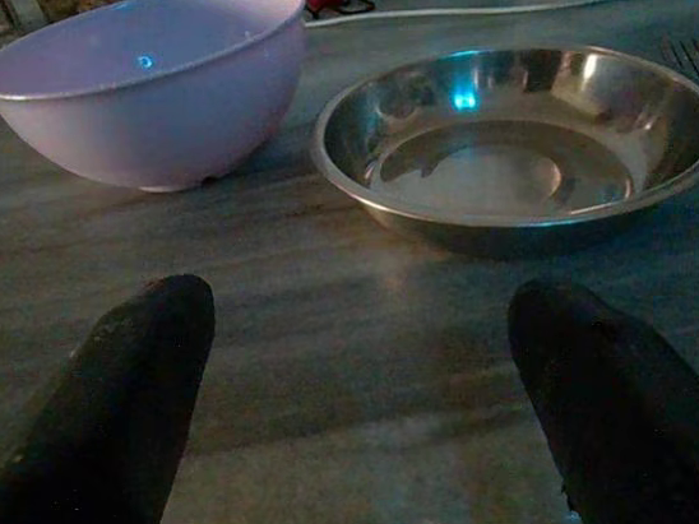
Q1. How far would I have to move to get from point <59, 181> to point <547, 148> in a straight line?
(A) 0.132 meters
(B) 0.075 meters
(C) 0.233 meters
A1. C

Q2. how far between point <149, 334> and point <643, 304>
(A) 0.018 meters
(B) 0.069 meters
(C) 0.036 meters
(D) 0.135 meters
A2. D

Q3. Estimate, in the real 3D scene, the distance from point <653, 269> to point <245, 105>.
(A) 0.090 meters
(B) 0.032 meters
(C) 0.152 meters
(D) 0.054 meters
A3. C

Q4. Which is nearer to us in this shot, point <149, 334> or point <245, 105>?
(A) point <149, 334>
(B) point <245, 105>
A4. A

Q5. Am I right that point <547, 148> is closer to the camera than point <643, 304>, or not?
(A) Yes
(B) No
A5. B

